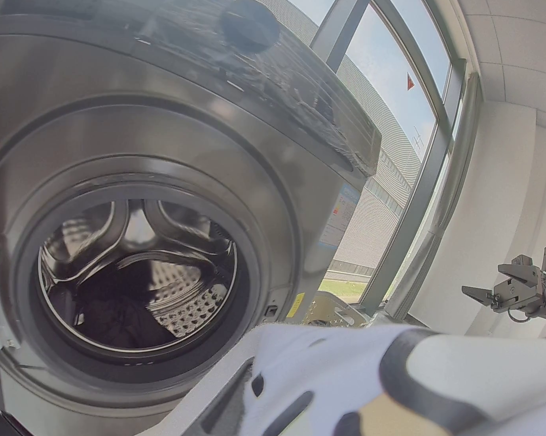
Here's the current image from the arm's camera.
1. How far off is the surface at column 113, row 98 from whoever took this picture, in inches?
~5.8 inches
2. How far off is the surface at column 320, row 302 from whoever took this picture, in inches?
~35.0 inches
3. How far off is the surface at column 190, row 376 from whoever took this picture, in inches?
~11.1 inches
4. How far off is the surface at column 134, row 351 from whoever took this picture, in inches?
~11.1 inches
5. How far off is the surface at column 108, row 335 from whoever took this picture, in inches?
~12.6 inches
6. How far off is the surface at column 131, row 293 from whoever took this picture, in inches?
~16.4 inches
